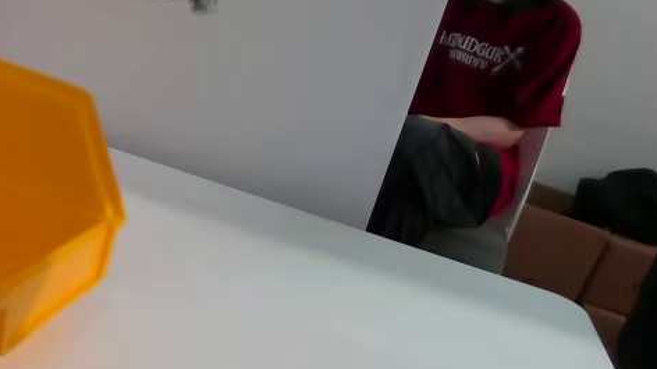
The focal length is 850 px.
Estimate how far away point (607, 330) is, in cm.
260.9
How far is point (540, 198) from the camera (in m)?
2.804
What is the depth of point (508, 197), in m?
2.231
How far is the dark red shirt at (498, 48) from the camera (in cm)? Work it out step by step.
True size ~ 26.4 cm
Opposite edges: (490, 115), (503, 7)
Apparent size = sqrt((503 - 490)**2 + (115 - 7)**2) = 109 px
Distance from the camera = focal length * true size / apparent size = 850 * 26.4 / 109 = 205.9 cm
